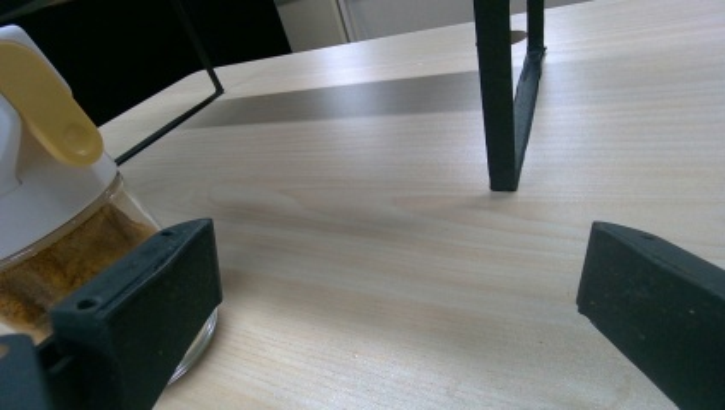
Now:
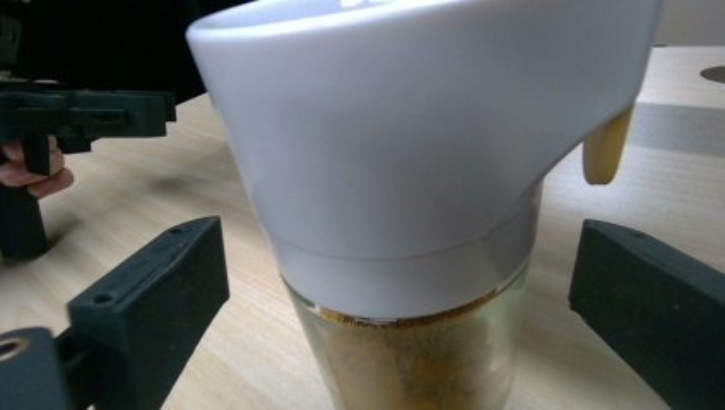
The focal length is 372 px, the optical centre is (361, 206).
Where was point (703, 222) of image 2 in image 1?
[408, 162]
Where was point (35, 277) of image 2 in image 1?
out of view
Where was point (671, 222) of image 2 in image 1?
[388, 168]
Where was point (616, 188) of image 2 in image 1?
[365, 150]
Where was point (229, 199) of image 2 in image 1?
hidden
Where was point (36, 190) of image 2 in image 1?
out of view
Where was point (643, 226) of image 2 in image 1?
[369, 175]
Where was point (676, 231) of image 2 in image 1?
[388, 173]
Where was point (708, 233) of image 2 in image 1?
[408, 169]
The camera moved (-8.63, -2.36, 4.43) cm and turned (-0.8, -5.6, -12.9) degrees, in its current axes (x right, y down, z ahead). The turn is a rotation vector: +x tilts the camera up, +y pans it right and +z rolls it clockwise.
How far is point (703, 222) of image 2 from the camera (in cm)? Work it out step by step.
Match in image 1: (408, 162)
Lens distortion: small
Corrected for the turn = (408, 162) rotated by (0.8, 5.6, 12.9) degrees = (455, 172)
Shift in x = 455 - 703 = -248 px
Pixels from centre = 455 - 361 = 94 px
Depth = (focal length * move right - pixels from centre * move ahead) / shift = (372 * (-8.63) - 94 * 4.43) / (-248) = (-3210.36 - 416.42) / (-248) = -3626.78 / (-248) = 14.6 cm
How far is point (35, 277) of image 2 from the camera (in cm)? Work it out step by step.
Match in image 1: out of view, so can't triangulate
Depth by eye ~ 18.5 cm
